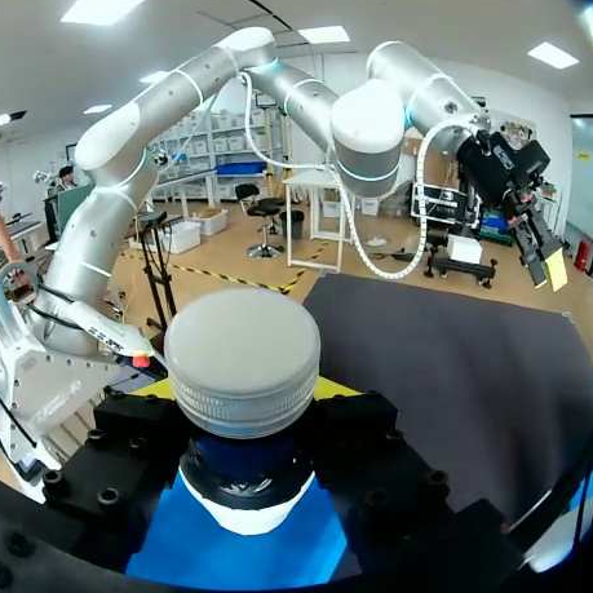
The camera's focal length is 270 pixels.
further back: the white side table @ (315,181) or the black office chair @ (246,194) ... the black office chair
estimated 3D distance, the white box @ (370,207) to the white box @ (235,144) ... 89.3 inches
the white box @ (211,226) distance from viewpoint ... 121.5 inches
